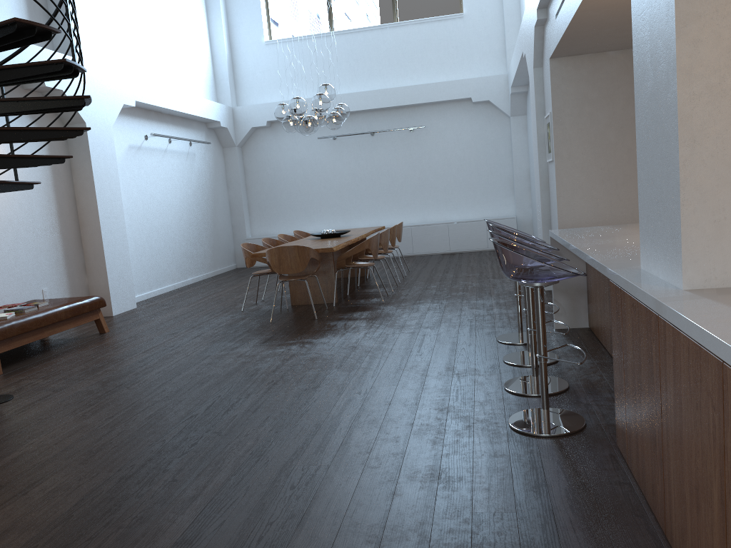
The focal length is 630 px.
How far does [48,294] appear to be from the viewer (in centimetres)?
767

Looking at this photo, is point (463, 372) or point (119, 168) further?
point (119, 168)

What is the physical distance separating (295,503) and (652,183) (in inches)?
79.1

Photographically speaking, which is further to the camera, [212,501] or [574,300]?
[574,300]

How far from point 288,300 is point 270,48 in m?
6.95

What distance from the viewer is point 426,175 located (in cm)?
1293

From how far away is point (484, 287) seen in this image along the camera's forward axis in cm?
803

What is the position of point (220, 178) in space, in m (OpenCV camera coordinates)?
(-2.99, -1.97, 13.07)

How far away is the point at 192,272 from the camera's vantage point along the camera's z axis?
1152 centimetres

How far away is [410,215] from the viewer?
42.9 feet

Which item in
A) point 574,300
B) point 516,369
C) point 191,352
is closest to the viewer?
point 516,369

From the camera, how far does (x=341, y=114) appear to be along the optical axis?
854 cm

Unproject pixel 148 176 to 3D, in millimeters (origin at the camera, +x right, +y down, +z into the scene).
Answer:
(-3500, -1569, 10193)

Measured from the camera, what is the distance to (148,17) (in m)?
10.5

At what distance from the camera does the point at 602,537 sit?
89.8 inches

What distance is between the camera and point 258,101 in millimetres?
13323

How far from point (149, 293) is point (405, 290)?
13.9 ft

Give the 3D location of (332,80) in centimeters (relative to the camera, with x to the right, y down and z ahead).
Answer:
(-68, -398, 1299)

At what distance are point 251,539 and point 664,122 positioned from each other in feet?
7.34

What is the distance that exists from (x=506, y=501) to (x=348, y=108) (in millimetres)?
7069

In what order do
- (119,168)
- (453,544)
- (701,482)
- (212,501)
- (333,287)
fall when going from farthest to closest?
(119,168) > (333,287) > (212,501) > (453,544) > (701,482)

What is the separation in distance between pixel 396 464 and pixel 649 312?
1.41 metres

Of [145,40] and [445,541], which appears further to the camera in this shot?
[145,40]
